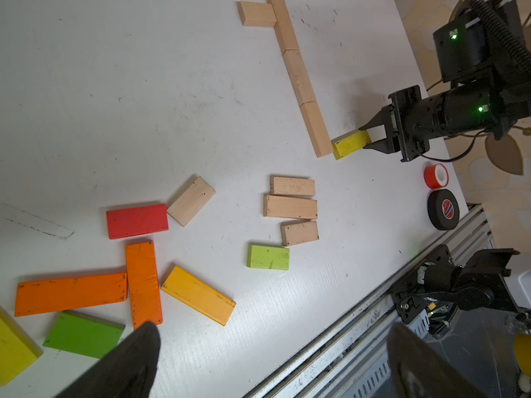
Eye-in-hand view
Prompt: What's the end-to-end length of the yellow plank at (182, 285) in cm? Digits only.
Response: 8.7

Prompt: From the camera, how far is the yellow plank at (182, 285) in cm? Digits only.
Response: 27.2

